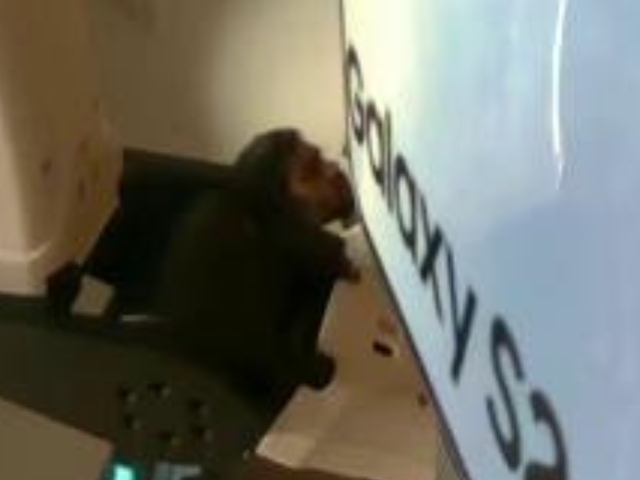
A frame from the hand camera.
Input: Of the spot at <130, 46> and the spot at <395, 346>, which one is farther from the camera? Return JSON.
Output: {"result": "spot at <130, 46>"}
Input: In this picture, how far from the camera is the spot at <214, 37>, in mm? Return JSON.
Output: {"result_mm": 3918}
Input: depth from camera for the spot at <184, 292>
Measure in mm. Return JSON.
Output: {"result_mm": 323}
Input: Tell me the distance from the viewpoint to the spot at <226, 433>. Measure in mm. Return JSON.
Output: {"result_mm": 328}
